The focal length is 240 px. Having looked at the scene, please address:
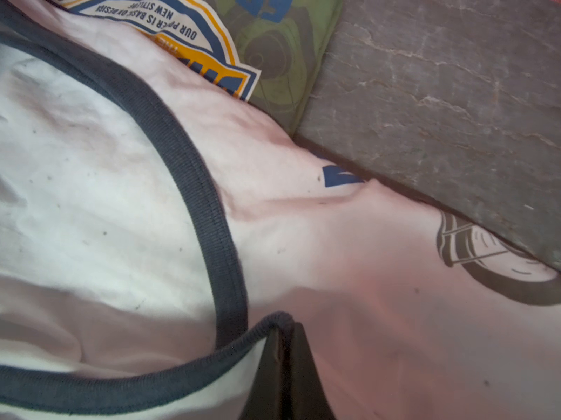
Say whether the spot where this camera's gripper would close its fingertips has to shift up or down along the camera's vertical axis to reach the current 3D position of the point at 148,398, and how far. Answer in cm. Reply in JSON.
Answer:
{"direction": "down", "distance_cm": 2.7}

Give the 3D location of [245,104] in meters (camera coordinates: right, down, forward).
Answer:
(-0.021, -0.059, 0.138)

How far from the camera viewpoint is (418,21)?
0.672ft

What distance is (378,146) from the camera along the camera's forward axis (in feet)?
0.561

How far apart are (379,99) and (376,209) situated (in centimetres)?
9.9

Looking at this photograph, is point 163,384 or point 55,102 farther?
point 55,102

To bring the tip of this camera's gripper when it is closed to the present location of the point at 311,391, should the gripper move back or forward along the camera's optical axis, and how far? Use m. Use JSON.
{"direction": "back", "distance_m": 0.035}

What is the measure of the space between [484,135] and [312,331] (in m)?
0.187

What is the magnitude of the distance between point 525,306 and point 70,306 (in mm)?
236

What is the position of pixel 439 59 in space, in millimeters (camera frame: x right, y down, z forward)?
(133, -119, 195)

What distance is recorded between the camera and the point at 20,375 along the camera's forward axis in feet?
0.323

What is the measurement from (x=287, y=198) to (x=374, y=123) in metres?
0.099

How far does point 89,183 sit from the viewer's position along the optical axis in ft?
0.373

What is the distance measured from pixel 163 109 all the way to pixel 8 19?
0.098 meters

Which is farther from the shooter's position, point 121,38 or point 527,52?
point 527,52

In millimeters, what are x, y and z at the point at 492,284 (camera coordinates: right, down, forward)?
(119, 39, 132)

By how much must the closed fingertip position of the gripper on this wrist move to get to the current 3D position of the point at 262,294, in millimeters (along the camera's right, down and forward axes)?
(-9, -9, 24)

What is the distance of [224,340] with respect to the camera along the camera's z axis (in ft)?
0.377

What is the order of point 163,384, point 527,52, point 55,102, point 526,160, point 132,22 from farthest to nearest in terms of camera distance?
1. point 527,52
2. point 526,160
3. point 132,22
4. point 55,102
5. point 163,384

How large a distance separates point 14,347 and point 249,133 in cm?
13.7

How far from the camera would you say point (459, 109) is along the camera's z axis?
183 mm

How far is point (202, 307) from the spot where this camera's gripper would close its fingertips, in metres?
0.045

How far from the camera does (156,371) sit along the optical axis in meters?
0.112

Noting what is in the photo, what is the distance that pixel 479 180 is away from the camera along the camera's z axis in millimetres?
168

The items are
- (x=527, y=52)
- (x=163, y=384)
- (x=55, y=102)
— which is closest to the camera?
(x=163, y=384)

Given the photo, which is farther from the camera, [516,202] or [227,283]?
[516,202]

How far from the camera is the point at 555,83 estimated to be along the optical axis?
19.4cm
